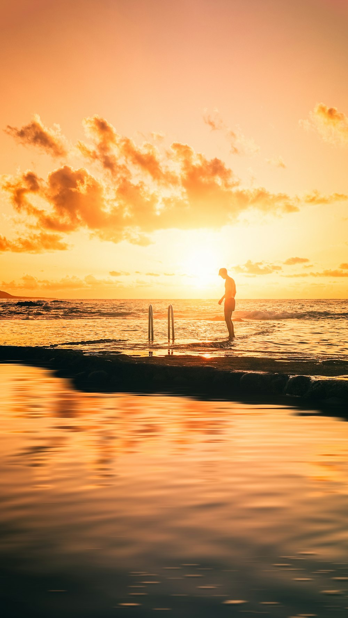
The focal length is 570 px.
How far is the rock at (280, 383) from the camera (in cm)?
953.9
